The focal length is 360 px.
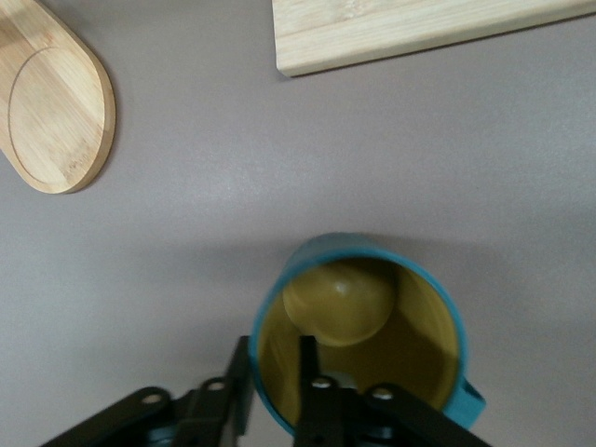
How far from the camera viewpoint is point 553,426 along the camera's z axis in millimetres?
199

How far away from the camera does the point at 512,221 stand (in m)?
0.199

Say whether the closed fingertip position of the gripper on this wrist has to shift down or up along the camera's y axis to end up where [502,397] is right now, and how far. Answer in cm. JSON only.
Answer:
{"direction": "down", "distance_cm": 4.0}

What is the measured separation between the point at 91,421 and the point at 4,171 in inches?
13.91

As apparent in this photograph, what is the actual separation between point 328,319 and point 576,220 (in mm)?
148

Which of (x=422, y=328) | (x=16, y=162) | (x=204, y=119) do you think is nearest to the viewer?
(x=422, y=328)

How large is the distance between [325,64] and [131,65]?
0.533ft

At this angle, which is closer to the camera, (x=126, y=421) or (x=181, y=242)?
(x=126, y=421)

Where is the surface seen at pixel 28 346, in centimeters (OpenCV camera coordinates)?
(-26.7, 12.0, 35.0)

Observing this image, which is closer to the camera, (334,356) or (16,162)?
(334,356)

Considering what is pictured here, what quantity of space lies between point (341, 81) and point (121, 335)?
10.58 inches

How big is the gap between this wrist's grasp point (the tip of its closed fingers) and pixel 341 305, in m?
0.072

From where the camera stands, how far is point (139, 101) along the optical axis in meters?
0.283

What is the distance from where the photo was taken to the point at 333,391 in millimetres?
114

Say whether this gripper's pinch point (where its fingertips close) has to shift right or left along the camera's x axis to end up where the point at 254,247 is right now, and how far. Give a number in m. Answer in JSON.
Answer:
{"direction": "left", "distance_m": 0.022}

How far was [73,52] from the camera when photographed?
277 millimetres

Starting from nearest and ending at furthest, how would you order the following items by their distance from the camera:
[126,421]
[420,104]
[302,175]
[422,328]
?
[126,421], [422,328], [420,104], [302,175]

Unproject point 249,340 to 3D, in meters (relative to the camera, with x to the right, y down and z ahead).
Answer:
(-0.022, 0.050, 0.156)

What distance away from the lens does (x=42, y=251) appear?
334 mm

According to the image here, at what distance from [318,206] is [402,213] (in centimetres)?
5.4

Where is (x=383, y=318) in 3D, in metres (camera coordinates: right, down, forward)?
(0.050, 0.057, 0.219)

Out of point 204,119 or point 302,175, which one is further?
point 204,119

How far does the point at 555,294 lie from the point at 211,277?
0.218m

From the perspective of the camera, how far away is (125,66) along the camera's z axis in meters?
0.285

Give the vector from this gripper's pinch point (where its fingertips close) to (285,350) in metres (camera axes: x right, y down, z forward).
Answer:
(0.003, 0.003, 0.017)

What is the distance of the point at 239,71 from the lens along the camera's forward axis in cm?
25.3

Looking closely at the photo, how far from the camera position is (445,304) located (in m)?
0.153
